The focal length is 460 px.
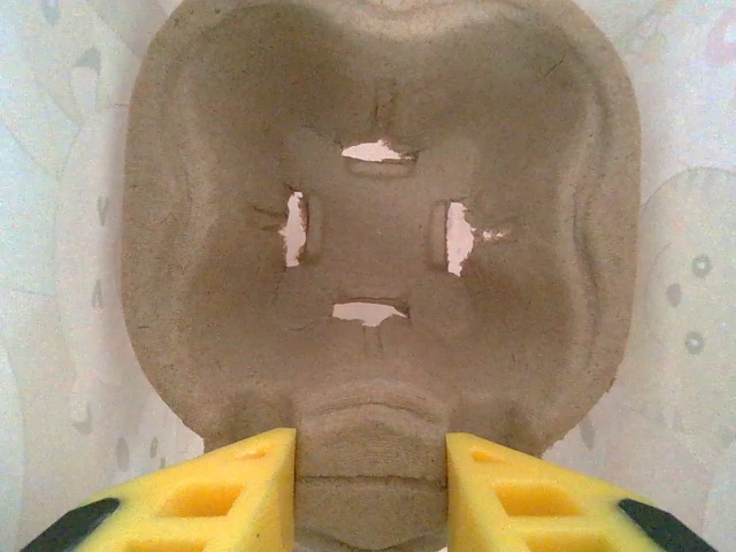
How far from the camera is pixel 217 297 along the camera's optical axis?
98 mm

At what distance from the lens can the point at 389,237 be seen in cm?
12.3

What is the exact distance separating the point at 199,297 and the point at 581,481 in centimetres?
7.7

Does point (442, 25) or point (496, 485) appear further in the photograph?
point (442, 25)

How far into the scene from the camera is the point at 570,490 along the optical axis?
0.223 feet

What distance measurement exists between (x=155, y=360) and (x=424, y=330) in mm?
62

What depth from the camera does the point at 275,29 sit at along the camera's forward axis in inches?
3.53

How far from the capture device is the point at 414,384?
3.47 inches

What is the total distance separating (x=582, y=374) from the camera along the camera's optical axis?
3.53 inches

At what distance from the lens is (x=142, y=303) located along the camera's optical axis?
0.282ft

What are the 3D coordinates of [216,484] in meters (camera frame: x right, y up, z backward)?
(-0.024, -0.032, -0.071)

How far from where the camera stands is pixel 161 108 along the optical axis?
0.280 ft

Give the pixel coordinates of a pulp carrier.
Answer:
(380, 138)

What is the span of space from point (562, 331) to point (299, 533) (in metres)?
0.066

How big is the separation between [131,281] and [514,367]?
0.261 ft

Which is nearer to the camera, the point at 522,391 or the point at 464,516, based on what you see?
the point at 464,516

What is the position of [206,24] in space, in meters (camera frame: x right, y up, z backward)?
(-0.030, 0.048, -0.085)
